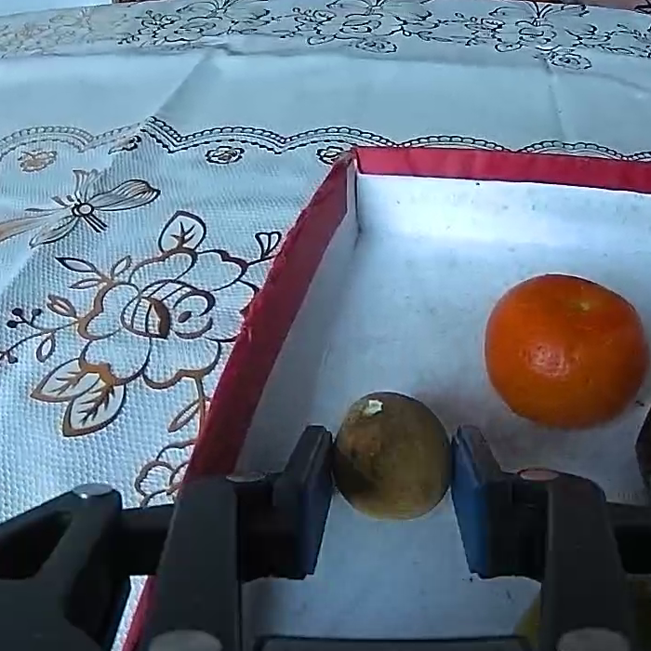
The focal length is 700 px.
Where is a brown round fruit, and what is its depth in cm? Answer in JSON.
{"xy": [390, 465], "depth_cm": 14.5}
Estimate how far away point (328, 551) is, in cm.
15.4
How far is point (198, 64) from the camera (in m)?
0.391
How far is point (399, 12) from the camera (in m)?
0.472
